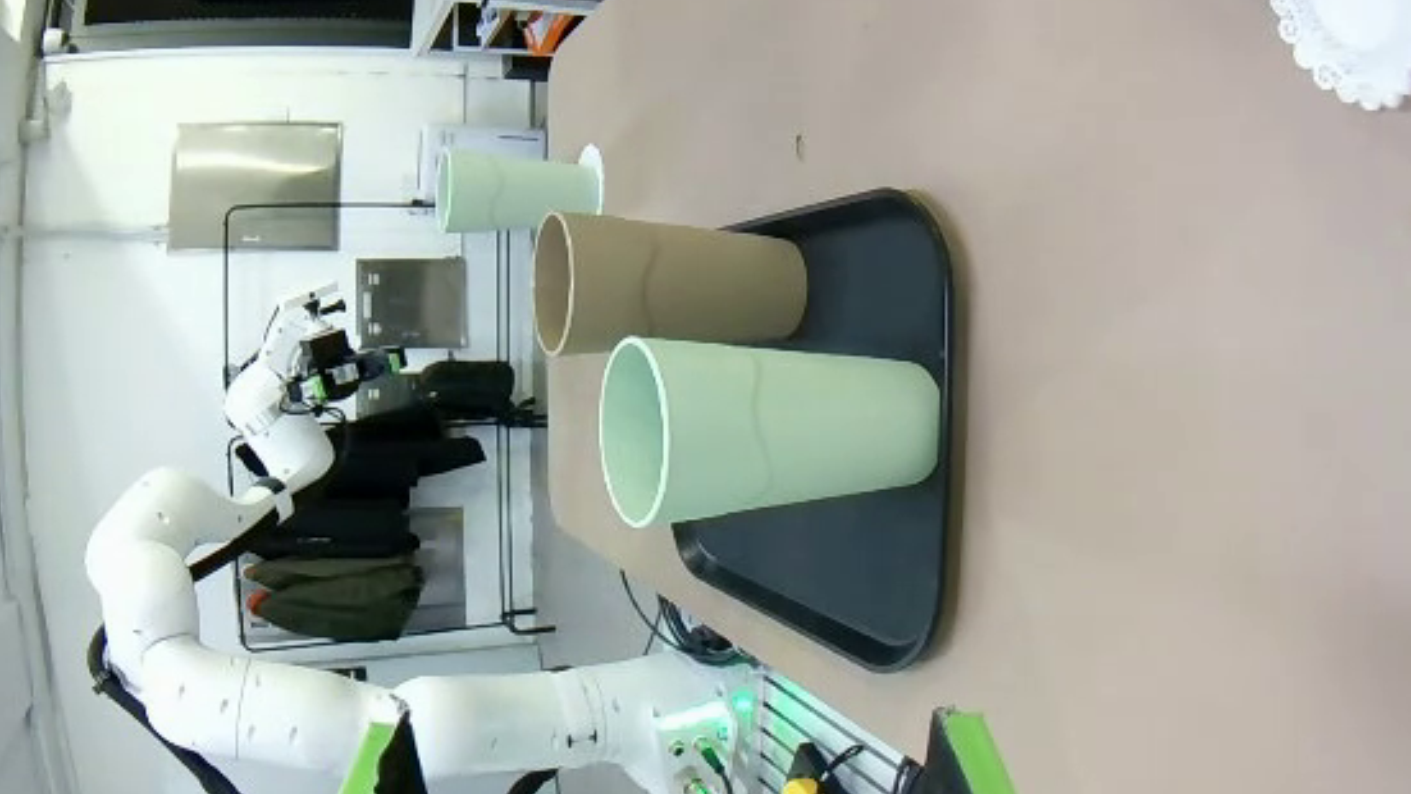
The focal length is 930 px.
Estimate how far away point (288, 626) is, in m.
3.979
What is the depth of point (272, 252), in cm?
386.9
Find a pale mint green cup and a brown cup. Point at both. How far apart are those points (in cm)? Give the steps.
Pale mint green cup: pixel (710, 426), depth ≈ 39.2 cm
Brown cup: pixel (613, 277), depth ≈ 50.9 cm
Offset across the image ≈ 10.1 cm
Depth offset = 50.9 - 39.2 = 11.7 cm
Total distance = √(offset across the image² + depth offset²) = √(10.1² + 11.7²) = 15.5 cm
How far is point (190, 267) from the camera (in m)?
3.727
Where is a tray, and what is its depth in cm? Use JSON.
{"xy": [846, 572], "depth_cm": 54.8}
